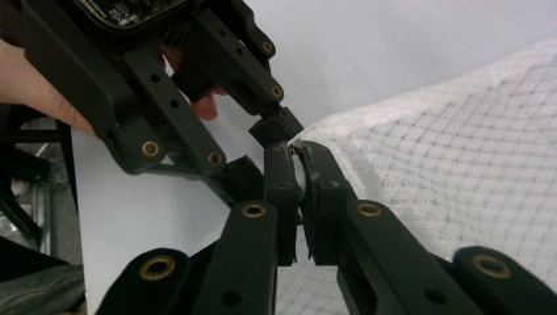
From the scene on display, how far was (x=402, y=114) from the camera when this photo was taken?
15.7 centimetres

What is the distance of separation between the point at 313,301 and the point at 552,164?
0.409 feet

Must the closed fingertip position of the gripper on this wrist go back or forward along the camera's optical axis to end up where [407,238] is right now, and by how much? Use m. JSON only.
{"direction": "back", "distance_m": 0.053}

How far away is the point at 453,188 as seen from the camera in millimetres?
135

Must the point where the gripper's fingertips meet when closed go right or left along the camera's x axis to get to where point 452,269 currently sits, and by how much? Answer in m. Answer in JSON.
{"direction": "right", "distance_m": 0.026}

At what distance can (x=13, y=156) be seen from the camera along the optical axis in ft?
3.558

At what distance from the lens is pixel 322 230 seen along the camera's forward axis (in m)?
0.075

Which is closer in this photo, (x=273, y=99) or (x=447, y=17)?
(x=273, y=99)

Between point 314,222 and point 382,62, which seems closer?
point 314,222

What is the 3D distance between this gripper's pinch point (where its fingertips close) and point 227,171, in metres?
0.030

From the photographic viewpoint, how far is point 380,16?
0.194 meters

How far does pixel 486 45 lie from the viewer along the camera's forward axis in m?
0.161

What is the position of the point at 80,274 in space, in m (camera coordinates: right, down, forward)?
(-0.227, 0.135, 0.326)

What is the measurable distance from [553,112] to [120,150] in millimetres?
191

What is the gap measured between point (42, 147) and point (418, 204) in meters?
1.518

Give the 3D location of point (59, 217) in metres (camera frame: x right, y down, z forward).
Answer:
(-0.870, 0.236, 1.130)

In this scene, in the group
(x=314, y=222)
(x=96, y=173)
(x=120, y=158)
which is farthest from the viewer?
(x=96, y=173)

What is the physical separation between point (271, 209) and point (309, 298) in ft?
0.288

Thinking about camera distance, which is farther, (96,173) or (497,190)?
(96,173)

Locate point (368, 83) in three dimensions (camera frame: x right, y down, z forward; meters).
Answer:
(0.056, -0.046, 0.175)

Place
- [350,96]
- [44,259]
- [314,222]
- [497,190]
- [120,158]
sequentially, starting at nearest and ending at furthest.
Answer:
[314,222] < [120,158] < [497,190] < [350,96] < [44,259]

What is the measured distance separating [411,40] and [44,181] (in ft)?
4.703

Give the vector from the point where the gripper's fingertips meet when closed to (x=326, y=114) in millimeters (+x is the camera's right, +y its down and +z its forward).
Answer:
(21, -35, 63)

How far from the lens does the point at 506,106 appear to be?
143 mm

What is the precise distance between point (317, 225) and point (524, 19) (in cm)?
18.3

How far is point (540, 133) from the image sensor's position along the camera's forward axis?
13.3 centimetres

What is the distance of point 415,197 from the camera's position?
0.138 metres
